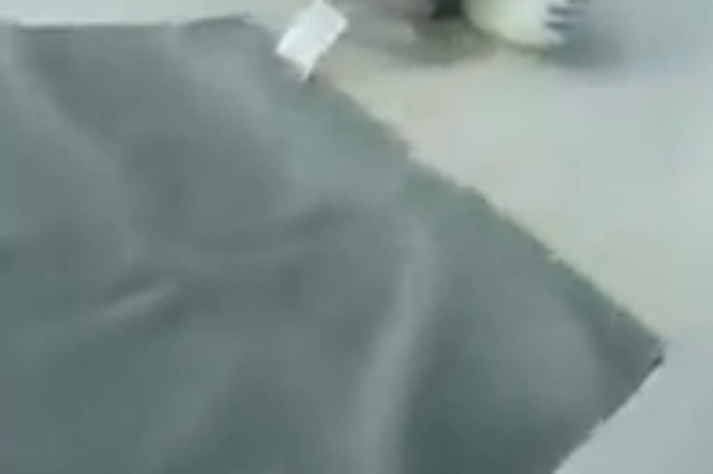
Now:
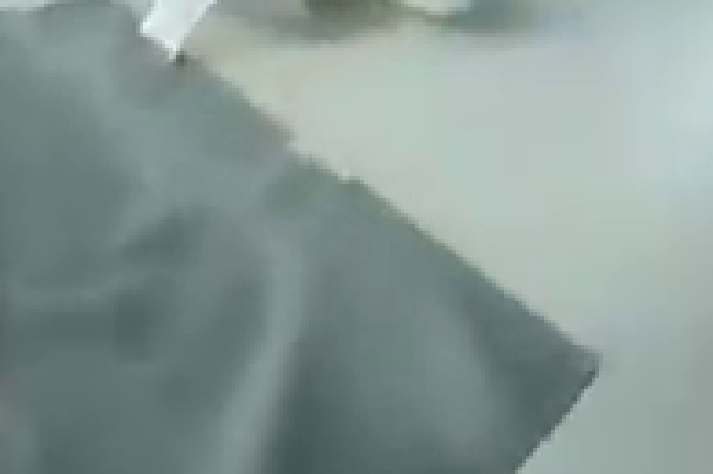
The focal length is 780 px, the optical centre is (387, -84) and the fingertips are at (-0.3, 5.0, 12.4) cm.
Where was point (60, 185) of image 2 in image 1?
[227, 177]
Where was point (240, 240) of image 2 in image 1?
[379, 228]
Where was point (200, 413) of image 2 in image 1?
[350, 366]
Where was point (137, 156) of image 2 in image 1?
[287, 157]
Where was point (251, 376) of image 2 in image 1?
[390, 342]
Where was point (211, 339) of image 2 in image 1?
[356, 309]
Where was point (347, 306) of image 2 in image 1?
[467, 288]
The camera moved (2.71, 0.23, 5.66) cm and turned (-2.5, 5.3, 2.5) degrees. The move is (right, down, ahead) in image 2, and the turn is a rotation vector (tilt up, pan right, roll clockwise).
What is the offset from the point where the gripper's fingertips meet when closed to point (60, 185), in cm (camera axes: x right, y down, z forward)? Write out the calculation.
Same point in image 1: (227, 177)
Lens distortion: too large to triangulate
Depth ≈ 27.5 cm
Right of the camera ≈ -12.9 cm
Down from the camera ≈ 10.6 cm
From the fingertips = (right, down, depth) - fingertips = (-12.9, 10.6, 27.5) - (-0.3, 5.0, 12.4) = (-12.6, 5.6, 15.1) cm
If I closed now, would that point be between the fingertips? no
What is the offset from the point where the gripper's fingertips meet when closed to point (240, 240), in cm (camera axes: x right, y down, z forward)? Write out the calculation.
Same point in image 1: (379, 228)
Lens distortion: too large to triangulate
Depth ≈ 28.6 cm
Right of the camera ≈ -5.8 cm
Down from the camera ≈ 12.8 cm
From the fingertips = (right, down, depth) - fingertips = (-5.8, 12.8, 28.6) - (-0.3, 5.0, 12.4) = (-5.5, 7.8, 16.2) cm
If I closed now, would that point be between the fingertips? no
